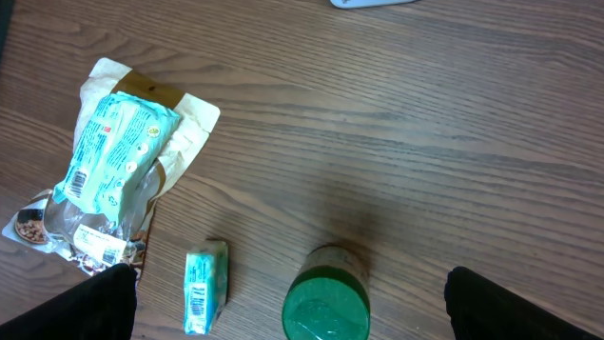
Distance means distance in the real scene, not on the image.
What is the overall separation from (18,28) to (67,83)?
9.8cm

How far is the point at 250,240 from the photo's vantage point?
0.322 meters

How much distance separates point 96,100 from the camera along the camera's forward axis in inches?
12.49

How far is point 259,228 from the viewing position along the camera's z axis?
0.320m

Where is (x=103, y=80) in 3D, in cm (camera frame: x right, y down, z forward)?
(-21.5, -9.7, 32.8)

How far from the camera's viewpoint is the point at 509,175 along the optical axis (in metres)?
0.276

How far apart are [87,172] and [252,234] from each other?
16.7 cm

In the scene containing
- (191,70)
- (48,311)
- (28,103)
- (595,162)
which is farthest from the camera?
(28,103)

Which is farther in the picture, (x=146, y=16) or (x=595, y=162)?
(x=146, y=16)

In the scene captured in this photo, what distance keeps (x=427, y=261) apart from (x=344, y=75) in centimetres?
19.4

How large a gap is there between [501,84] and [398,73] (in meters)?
0.091

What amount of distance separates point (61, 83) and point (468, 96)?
44.8 centimetres

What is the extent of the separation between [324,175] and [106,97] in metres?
0.226

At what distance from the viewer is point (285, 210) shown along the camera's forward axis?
1.031 feet

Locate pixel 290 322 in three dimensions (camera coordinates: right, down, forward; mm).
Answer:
(-8, 112, 227)

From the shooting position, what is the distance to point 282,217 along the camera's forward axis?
315 millimetres

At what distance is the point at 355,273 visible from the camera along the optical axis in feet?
0.816

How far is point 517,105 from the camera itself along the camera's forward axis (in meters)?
0.273

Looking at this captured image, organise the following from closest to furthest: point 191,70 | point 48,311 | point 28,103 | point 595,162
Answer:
point 48,311 < point 595,162 < point 191,70 < point 28,103

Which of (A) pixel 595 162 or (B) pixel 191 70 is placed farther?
(B) pixel 191 70

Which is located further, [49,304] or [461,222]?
[461,222]

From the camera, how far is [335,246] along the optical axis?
30.6cm

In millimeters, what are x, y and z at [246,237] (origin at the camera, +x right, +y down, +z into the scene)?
(-58, 71, 323)
